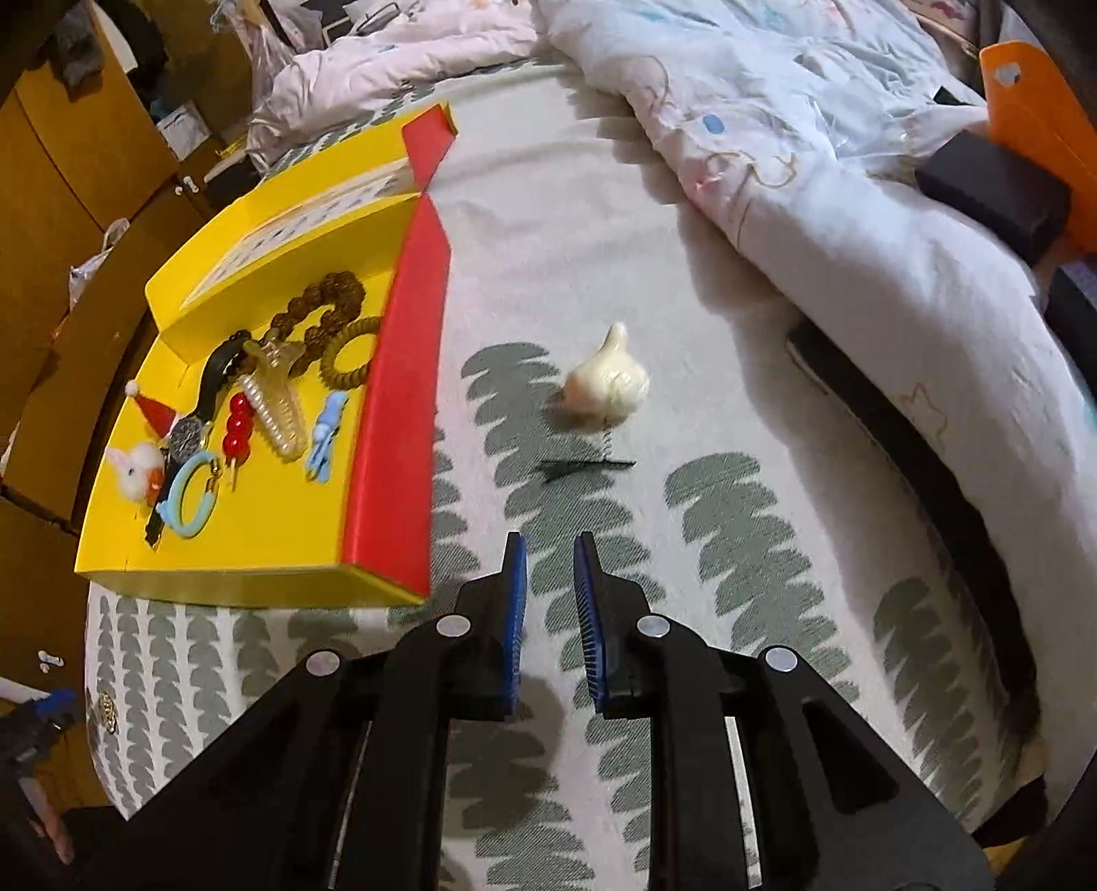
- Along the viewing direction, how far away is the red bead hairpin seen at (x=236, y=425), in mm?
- 228 millimetres
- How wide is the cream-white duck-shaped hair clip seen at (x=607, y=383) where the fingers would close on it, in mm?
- 30 millimetres
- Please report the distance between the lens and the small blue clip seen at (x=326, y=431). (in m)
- 0.208 metres
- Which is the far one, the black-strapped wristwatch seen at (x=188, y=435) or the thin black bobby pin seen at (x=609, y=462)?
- The black-strapped wristwatch
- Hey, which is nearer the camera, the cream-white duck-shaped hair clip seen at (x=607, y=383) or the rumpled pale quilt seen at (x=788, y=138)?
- The cream-white duck-shaped hair clip
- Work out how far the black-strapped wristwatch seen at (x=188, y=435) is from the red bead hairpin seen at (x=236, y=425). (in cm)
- 7.5 centimetres
